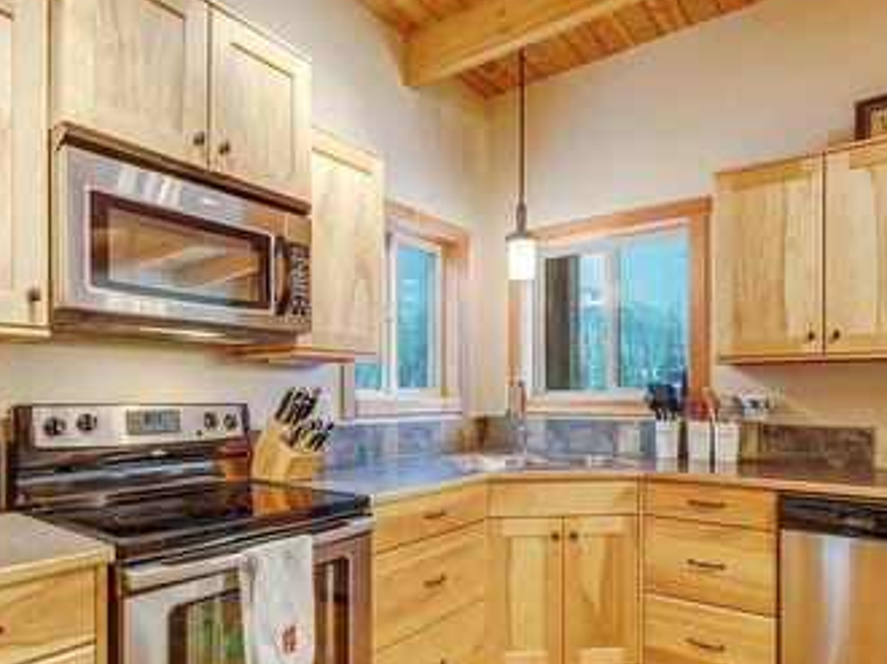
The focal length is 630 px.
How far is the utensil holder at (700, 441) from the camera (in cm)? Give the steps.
Edges: (699, 420), (699, 462)
Actual size ≈ 18.1 cm
Size in the image = 462 - 420 = 42 px
Depth = focal length * actual size / size in the image = 630 * 18.1 / 42 = 271.5 cm
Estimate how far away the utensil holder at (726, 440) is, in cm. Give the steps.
Edges: (726, 422), (726, 463)
Actual size ≈ 17.3 cm
Size in the image = 463 - 422 = 41 px
Depth = focal length * actual size / size in the image = 630 * 17.3 / 41 = 265.8 cm
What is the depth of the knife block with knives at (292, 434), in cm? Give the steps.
Edges: (293, 387), (293, 482)
Actual size ≈ 33.3 cm
Size in the image = 482 - 387 = 95 px
Depth = focal length * actual size / size in the image = 630 * 33.3 / 95 = 220.8 cm
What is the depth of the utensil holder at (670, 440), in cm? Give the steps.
Edges: (668, 419), (668, 461)
Actual size ≈ 18.4 cm
Size in the image = 461 - 419 = 42 px
Depth = focal length * actual size / size in the image = 630 * 18.4 / 42 = 276.0 cm
